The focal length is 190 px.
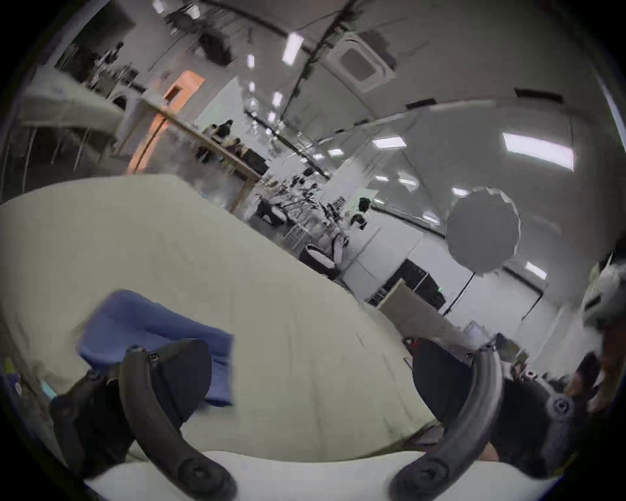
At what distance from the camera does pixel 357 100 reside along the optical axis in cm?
479.7

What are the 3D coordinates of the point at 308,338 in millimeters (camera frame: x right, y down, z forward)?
(-16, 299, 593)

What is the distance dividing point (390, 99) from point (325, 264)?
5.20 metres

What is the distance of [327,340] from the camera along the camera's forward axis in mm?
662

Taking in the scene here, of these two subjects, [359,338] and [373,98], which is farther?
[373,98]

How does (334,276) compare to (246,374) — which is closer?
(246,374)

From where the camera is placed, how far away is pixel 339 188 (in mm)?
6184

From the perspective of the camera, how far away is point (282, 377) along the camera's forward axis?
1.178 ft

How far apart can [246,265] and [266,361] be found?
0.46m

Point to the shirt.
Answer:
[149, 322]

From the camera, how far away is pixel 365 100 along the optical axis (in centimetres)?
459.8

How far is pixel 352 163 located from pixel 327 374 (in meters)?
6.66

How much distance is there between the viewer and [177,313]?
0.967 feet

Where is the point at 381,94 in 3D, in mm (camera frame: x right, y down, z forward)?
(2030, -4674, 3982)

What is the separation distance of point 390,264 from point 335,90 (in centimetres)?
623.9

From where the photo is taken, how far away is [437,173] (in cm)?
529.3

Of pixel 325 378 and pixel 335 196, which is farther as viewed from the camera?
pixel 335 196

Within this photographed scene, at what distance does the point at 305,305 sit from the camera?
0.82 m
